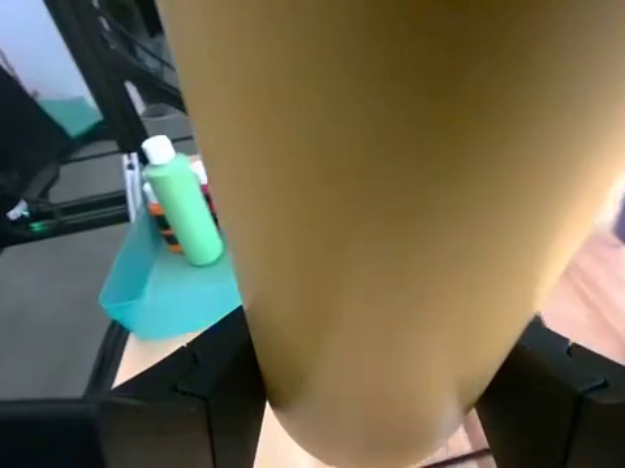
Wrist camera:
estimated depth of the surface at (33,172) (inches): 109.1
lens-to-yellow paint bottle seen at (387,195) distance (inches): 1.6
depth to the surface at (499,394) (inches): 3.1
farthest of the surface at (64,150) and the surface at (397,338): surface at (64,150)
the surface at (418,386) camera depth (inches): 2.5
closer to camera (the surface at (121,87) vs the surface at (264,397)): surface at (264,397)
